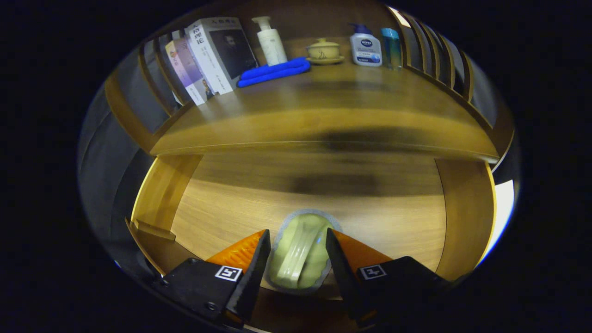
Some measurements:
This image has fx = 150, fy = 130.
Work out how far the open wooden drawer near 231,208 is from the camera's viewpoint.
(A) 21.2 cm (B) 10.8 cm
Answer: (A) 21.2 cm
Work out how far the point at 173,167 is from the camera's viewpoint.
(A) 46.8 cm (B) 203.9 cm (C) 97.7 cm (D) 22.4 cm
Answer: (D) 22.4 cm
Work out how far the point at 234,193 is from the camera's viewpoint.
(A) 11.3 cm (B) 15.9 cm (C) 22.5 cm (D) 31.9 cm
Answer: (C) 22.5 cm
